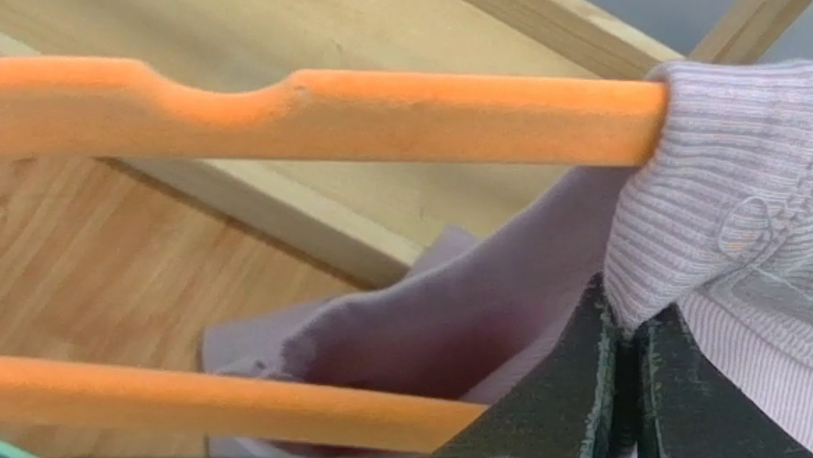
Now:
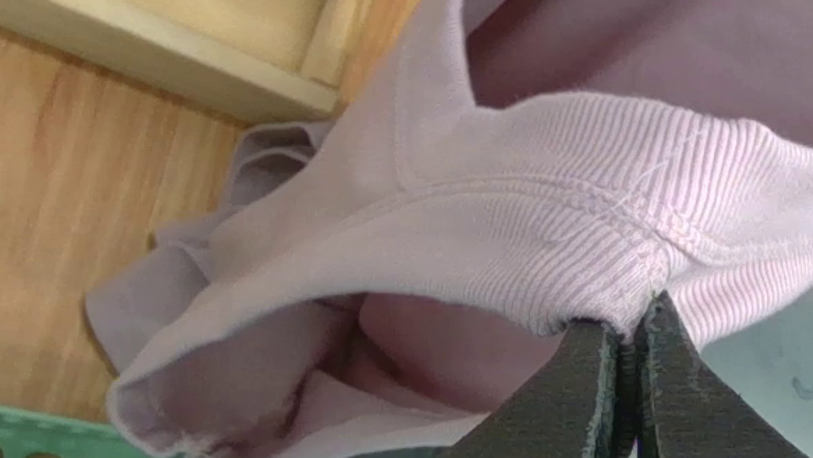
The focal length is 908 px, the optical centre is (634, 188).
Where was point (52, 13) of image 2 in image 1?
[373, 257]
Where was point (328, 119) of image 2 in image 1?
hidden
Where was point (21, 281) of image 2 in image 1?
out of view
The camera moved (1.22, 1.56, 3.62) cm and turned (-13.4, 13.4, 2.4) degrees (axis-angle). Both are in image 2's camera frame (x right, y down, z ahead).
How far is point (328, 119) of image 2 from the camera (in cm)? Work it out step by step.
Match in image 1: hidden, so can't triangulate
Depth by eye ~ 48.3 cm
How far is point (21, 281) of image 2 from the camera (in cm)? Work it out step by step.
Match in image 1: out of view, so can't triangulate
Depth by eye ~ 42.3 cm
